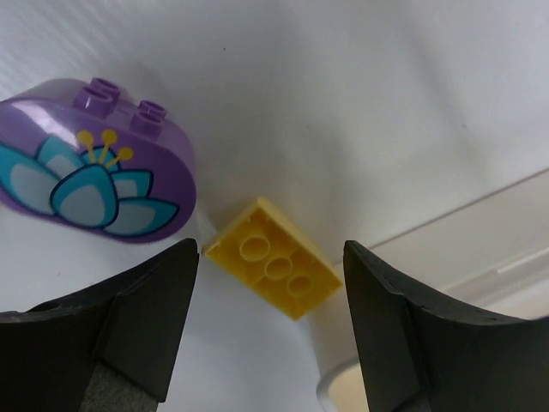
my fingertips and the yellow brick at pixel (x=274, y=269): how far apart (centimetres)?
1.0 cm
